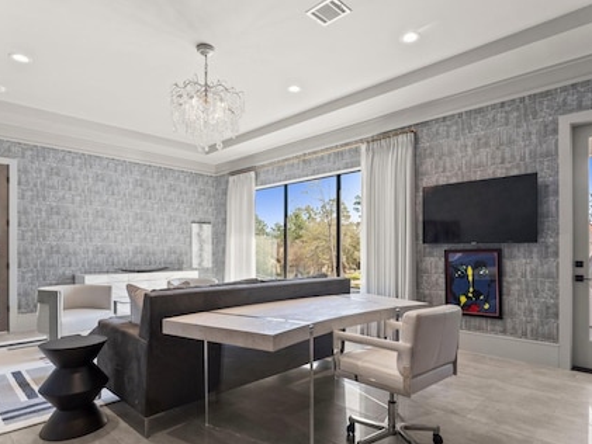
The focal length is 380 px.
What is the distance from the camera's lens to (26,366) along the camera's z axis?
3.88 metres

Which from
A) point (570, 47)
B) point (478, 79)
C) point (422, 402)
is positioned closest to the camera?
point (422, 402)

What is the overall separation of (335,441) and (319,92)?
381cm

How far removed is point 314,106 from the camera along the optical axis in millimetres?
5201

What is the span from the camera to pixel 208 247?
7671 millimetres

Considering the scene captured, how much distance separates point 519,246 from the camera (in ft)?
12.9

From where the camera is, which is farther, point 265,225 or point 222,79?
point 265,225

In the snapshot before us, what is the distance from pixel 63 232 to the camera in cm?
590

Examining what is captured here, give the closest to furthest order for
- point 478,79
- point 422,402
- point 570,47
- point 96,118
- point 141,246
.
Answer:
point 422,402 → point 570,47 → point 478,79 → point 96,118 → point 141,246

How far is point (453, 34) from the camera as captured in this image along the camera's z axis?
3.44 metres

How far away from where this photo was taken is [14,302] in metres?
5.42

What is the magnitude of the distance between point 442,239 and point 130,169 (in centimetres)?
517

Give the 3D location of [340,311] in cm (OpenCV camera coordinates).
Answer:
(32, 62, 261)

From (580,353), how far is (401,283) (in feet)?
6.33

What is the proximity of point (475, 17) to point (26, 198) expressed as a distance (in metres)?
5.96

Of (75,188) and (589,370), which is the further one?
(75,188)

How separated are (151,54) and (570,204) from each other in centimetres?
425

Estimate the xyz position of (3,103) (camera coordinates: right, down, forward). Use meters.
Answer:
(-3.61, -1.45, 5.01)

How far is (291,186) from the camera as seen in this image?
668cm

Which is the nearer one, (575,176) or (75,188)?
(575,176)

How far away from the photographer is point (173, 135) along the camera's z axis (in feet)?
21.2

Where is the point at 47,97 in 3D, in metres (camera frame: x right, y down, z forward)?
(-3.00, -1.48, 4.90)

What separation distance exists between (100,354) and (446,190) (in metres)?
3.85
